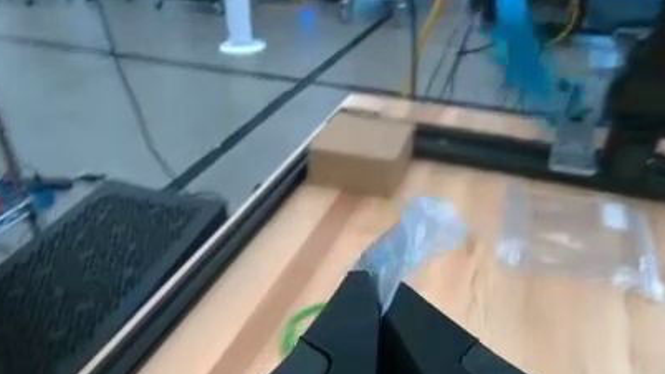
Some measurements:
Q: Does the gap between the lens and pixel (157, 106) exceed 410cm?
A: nope
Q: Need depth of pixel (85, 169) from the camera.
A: 84.9in
